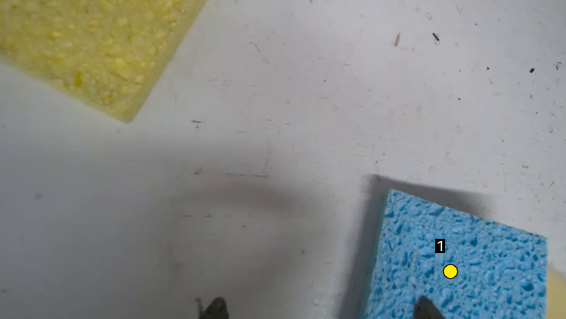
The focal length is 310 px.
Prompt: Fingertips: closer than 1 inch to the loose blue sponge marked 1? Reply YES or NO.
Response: NO.

